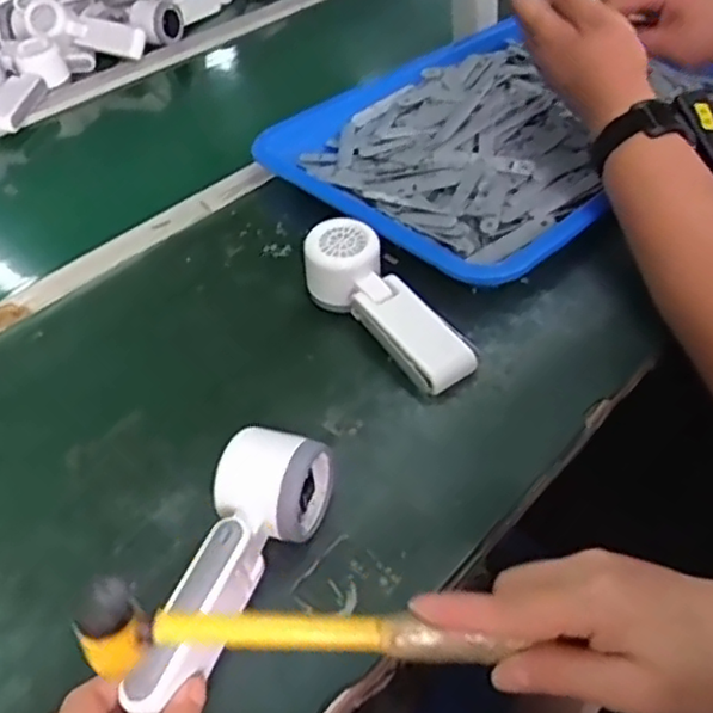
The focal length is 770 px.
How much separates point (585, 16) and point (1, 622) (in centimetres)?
60.1

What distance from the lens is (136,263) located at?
2.218 feet

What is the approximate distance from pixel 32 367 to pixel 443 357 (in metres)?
0.31

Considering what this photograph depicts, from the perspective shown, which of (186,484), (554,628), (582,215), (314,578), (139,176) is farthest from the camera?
(139,176)

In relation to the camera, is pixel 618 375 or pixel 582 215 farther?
pixel 582 215

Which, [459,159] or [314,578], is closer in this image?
[314,578]

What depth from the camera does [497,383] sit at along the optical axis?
1.818ft

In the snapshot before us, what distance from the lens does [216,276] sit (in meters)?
0.68

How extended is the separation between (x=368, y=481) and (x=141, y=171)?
142.7 centimetres

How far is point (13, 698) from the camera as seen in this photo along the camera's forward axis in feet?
1.41

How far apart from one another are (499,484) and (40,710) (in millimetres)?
283

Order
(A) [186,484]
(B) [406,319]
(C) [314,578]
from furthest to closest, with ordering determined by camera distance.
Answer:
(B) [406,319] → (A) [186,484] → (C) [314,578]

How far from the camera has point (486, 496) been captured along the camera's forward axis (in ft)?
1.59

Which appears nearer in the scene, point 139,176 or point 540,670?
point 540,670

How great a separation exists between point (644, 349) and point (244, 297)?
1.062 ft

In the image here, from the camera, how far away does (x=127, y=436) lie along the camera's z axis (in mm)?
545

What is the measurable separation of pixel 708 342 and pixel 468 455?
20.3 cm

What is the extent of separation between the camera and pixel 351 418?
0.55 m

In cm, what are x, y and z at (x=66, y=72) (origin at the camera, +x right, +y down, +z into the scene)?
(-39.2, -38.4, 103.7)

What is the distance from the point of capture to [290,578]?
0.46 metres

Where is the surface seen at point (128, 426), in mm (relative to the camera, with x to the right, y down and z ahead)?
(-159, 49, 550)

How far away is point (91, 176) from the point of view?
174.4 centimetres

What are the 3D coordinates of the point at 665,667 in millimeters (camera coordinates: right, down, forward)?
(123, 123, 310)
